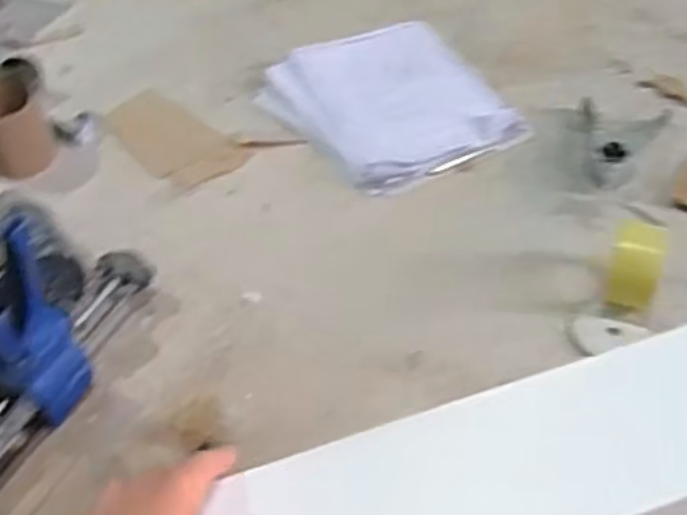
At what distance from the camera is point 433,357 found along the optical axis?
799 mm

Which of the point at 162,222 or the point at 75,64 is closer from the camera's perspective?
the point at 162,222

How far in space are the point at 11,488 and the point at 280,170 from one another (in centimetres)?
49.3

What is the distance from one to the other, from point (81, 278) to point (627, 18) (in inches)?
33.63

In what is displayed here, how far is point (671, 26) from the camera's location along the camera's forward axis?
1.177 meters

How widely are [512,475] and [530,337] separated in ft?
1.198

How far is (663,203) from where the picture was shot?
936 mm

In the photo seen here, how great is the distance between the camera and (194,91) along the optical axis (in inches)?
45.70

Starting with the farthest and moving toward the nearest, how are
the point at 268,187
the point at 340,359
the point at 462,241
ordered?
the point at 268,187 → the point at 462,241 → the point at 340,359

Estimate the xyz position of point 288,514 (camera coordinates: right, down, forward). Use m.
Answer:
(-0.030, 0.140, 0.442)

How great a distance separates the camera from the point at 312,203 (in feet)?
3.162

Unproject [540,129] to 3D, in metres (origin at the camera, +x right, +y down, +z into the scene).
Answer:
(0.240, -0.158, 1.025)

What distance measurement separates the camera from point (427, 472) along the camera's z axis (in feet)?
1.513

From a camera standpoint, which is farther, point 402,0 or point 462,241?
point 402,0

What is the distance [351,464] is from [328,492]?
0.86 inches

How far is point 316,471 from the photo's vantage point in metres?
0.458

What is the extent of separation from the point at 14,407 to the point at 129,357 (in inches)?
4.99

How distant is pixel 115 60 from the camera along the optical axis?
1.262 m

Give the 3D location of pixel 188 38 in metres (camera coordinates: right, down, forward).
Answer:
(-0.251, -0.353, 1.296)

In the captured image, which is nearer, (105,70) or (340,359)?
(340,359)

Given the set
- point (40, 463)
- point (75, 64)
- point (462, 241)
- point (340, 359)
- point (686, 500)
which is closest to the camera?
point (686, 500)

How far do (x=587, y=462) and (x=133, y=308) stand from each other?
0.537 meters

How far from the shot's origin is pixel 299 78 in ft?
3.646
